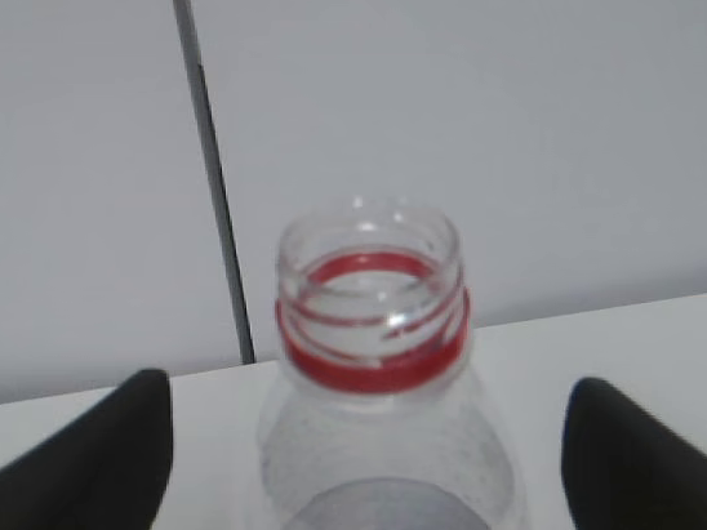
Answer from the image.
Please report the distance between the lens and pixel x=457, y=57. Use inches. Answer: 13.1 in.
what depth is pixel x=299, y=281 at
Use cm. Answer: 39.4 cm.
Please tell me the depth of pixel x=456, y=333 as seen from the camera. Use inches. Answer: 16.3 in.
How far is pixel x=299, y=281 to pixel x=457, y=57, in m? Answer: 0.162 m.
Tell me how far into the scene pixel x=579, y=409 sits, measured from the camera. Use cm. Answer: 11.2 cm.
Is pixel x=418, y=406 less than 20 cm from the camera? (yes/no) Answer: No.
